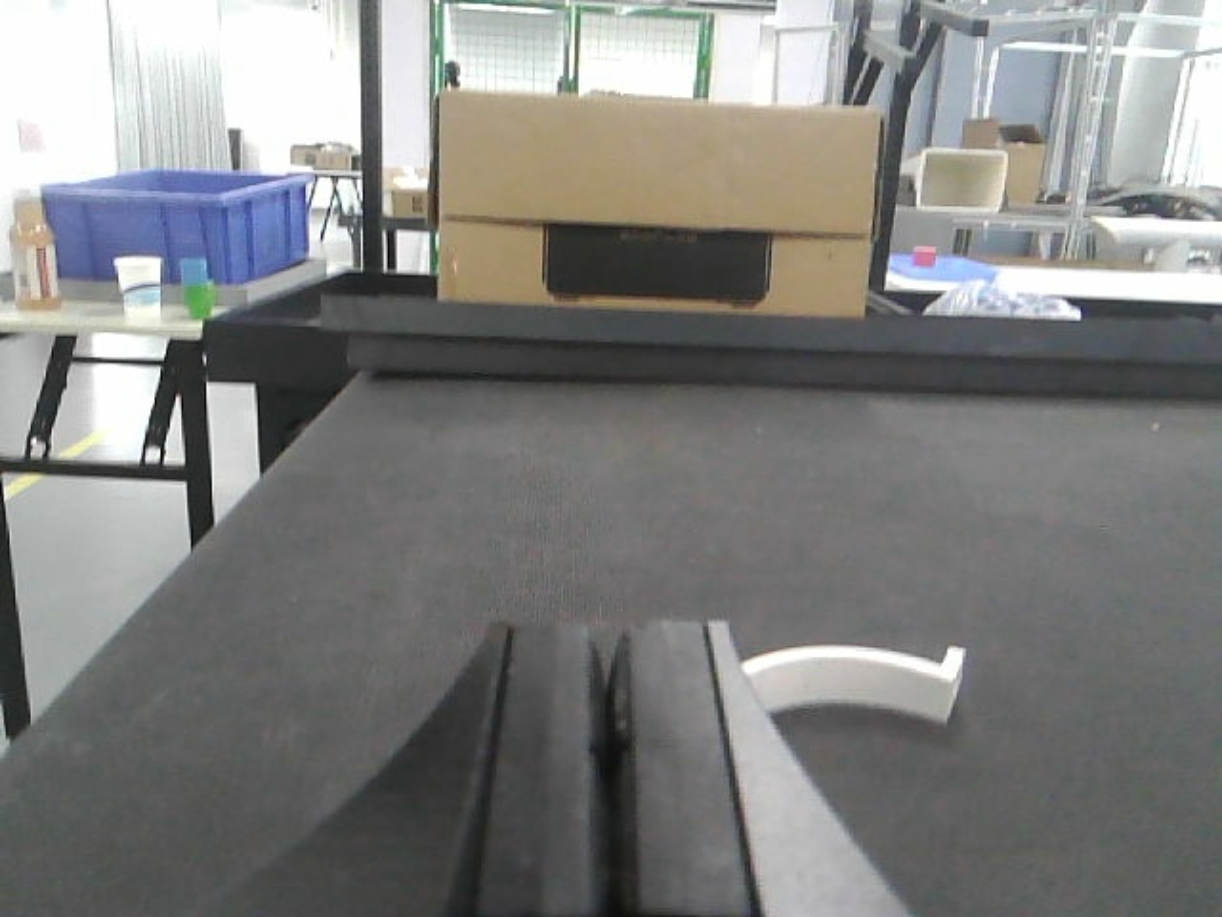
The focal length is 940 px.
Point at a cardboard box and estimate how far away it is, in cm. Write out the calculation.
Pixel: (625, 201)
Opposite edges: (440, 194), (873, 213)
Span in pixels = √((873 − 440)² + (213 − 194)²) = 433 px
Physical span ≈ 45.0 cm
Distance = focal length × physical span ÷ span in pixels = 940 × 45.0 ÷ 433 = 97.7 cm
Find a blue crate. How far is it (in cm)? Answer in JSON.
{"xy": [243, 220], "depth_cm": 154.7}
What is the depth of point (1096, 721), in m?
0.428
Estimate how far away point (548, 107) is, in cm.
95.2
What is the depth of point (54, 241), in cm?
149.3
